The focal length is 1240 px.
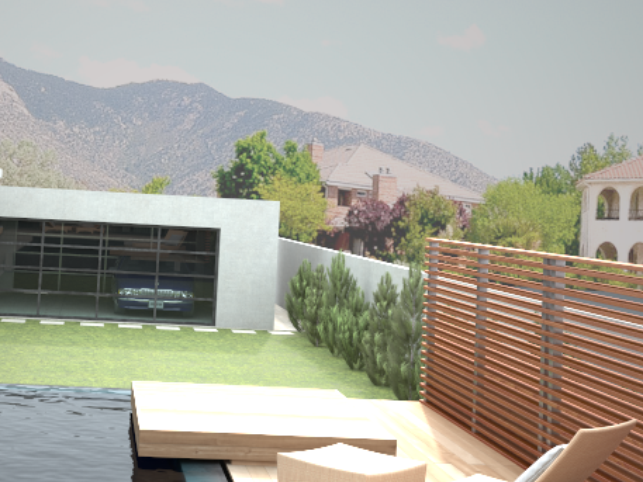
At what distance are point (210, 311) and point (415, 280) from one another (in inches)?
410

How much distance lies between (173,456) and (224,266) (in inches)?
687

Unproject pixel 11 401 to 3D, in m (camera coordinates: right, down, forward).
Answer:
(-2.98, 1.54, 12.01)

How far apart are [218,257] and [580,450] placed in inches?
785

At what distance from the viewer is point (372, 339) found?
19.5 metres

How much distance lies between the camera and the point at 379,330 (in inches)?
764

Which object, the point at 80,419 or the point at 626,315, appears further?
the point at 80,419

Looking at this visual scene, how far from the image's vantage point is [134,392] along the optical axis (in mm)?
11417

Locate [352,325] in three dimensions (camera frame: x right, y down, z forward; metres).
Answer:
(0.49, 1.38, 21.12)

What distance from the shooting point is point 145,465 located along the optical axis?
958cm

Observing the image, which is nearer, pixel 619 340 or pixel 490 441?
pixel 619 340

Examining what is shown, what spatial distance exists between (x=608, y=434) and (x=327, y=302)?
601 inches

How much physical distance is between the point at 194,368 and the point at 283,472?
11.3m

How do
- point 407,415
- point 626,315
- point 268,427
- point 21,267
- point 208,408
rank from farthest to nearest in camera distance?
point 21,267 > point 407,415 > point 208,408 > point 268,427 > point 626,315

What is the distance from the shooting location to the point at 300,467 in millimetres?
8757

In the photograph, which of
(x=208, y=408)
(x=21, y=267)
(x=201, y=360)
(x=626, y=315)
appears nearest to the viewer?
(x=626, y=315)

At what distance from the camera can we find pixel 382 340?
64.4 ft

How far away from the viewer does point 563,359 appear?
32.1 feet

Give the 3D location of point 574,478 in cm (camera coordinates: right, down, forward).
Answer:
(151, 141, 794)

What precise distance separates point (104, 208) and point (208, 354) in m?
5.94

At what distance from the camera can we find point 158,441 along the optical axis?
9.70m

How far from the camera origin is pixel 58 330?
24.4 meters

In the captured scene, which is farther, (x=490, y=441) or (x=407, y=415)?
(x=407, y=415)
